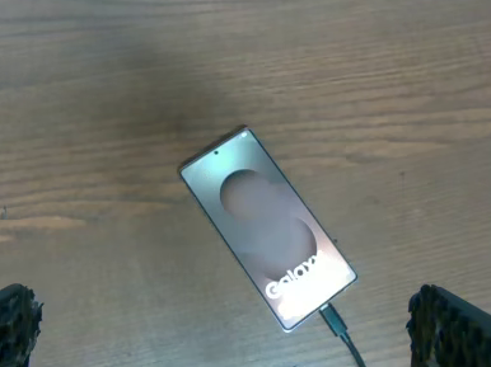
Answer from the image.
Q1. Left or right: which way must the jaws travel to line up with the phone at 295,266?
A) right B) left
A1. A)

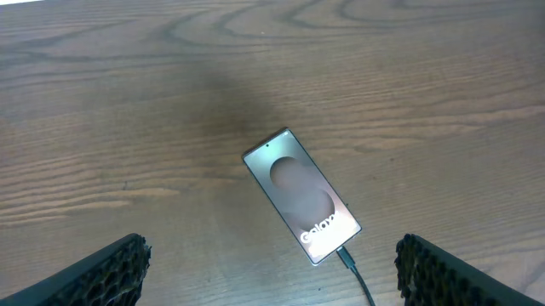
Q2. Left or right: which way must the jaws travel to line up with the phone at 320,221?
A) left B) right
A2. B)

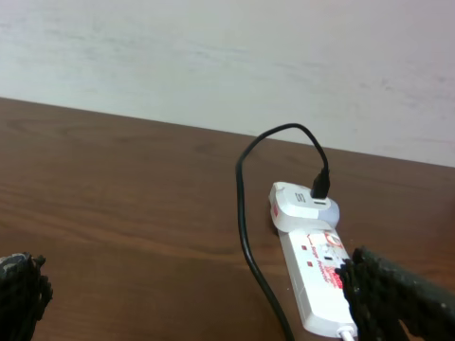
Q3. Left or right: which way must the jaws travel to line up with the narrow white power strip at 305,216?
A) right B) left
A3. A)

